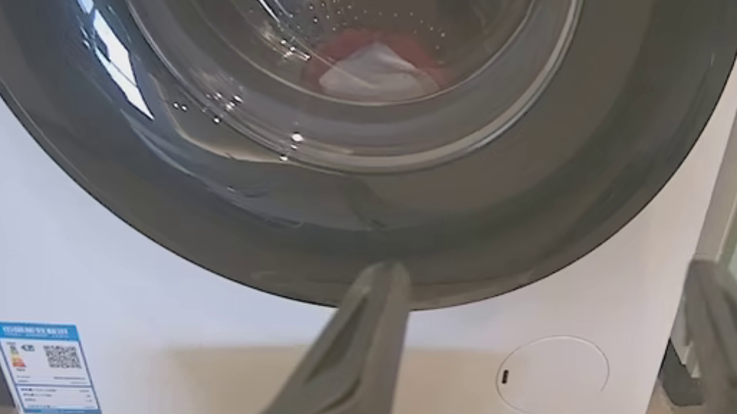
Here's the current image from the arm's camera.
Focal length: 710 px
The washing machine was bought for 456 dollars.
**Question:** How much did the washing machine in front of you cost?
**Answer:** The washing machine cost 456 dollars.

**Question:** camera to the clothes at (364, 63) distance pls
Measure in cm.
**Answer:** 54.4 centimetres

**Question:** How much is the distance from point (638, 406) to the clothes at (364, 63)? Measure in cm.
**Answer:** 44.6 centimetres

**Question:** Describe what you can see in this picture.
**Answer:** A close view of the front of a white washing machine shows its round dark-rimmed door with red and white fabric inside, a blue and white label at the lower left, and gripper fingers reaching in from below.

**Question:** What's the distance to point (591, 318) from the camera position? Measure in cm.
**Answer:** 63.6 centimetres

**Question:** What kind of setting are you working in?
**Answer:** I'm indoors, right in front of a white front-loading washing machine.

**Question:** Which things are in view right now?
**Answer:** I can see a washing machine with a round door, red and white fabric inside it, a label with a QR code, a round cover at the lower right, and my gripper fingers.

